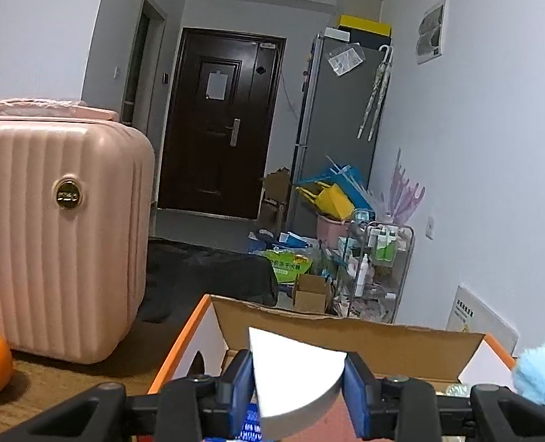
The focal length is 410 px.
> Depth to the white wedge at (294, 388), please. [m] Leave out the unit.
0.13
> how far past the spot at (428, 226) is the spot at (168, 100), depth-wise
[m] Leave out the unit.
2.61
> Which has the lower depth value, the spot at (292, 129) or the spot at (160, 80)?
spot at (160, 80)
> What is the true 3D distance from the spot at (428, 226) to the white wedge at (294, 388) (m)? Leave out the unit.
1.81
